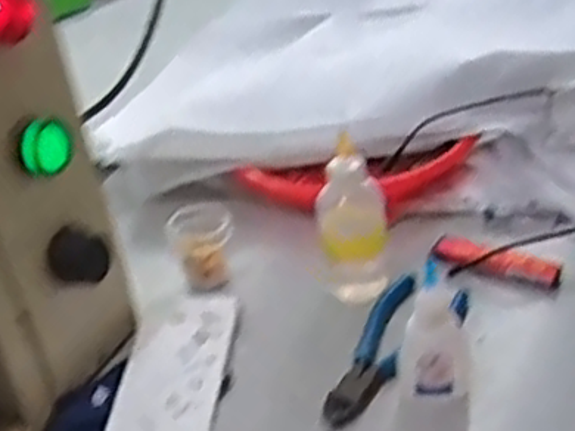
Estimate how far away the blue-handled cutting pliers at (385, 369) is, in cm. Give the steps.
Edges: (323, 420), (465, 290)
Real span across the view ≈ 10.6 cm
Span in pixels = √((465 − 323)² + (420 − 290)²) = 193 px
Focal length ≈ 930 px
Depth = focal length × real span ÷ span in pixels = 930 × 10.6 ÷ 193 = 51.1 cm
